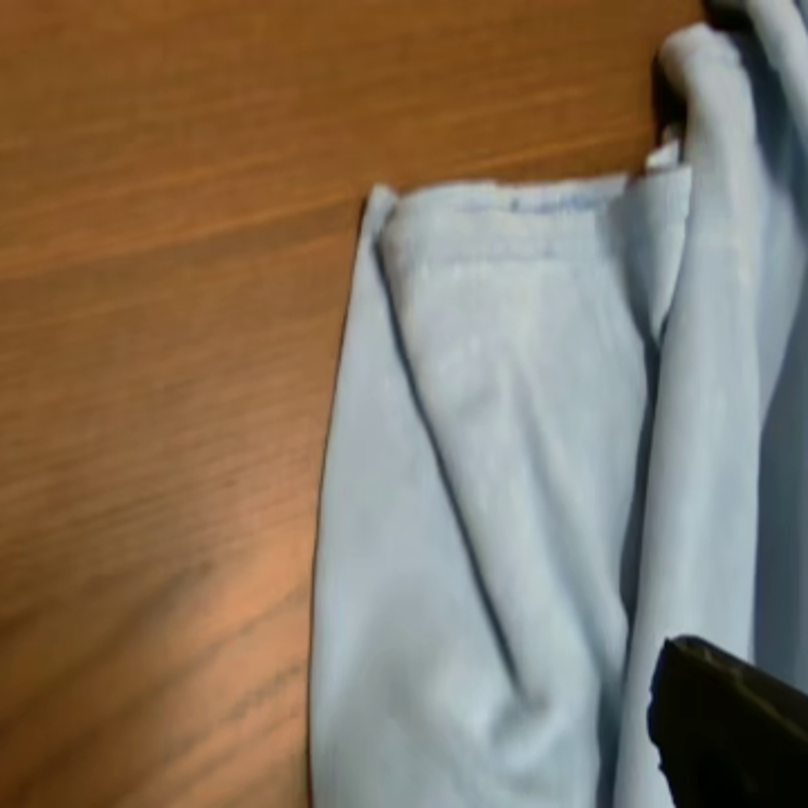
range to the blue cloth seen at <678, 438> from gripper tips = 16.4 cm
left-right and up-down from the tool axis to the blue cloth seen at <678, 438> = 11.0 cm to the right; 3.1 cm down
